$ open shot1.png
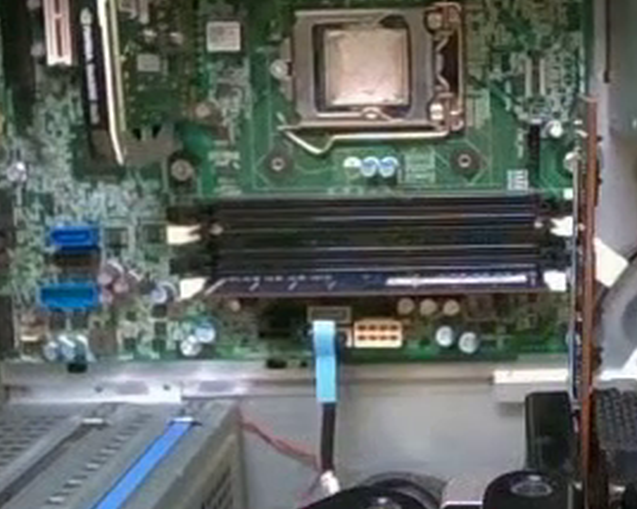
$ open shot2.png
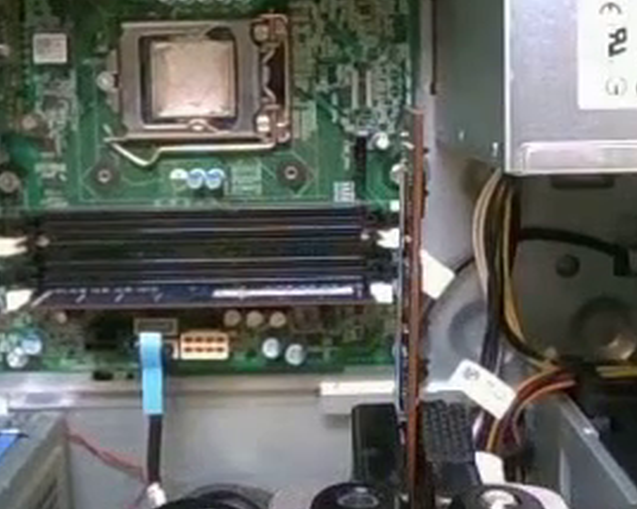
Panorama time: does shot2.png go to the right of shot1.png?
yes
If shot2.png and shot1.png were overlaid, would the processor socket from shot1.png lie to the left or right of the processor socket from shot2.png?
right
